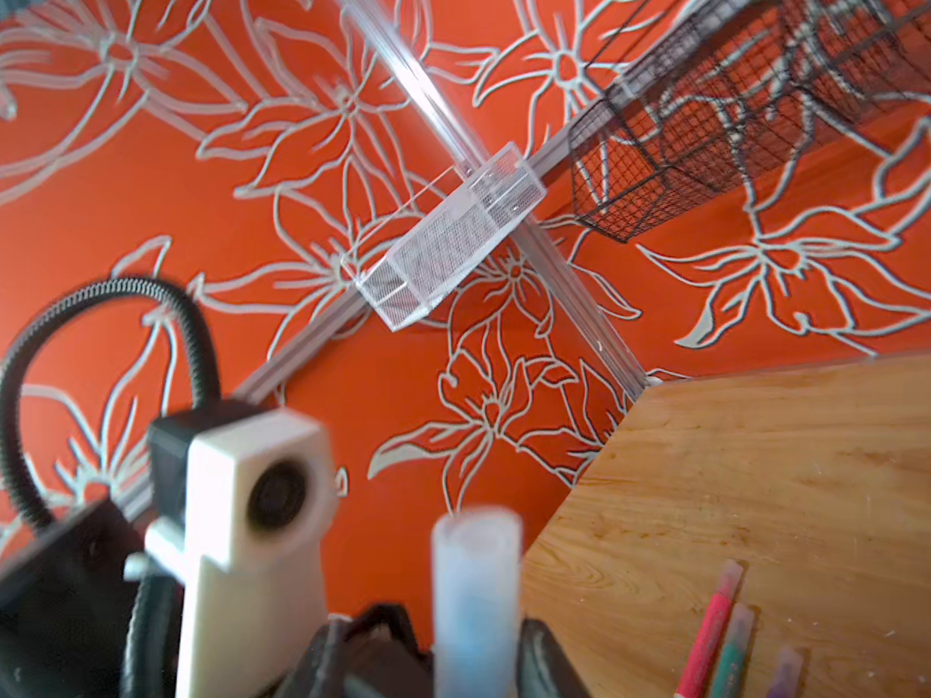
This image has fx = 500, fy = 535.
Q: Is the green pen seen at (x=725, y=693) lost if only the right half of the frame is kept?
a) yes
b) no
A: b)
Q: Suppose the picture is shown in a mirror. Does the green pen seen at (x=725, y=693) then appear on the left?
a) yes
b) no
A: a)
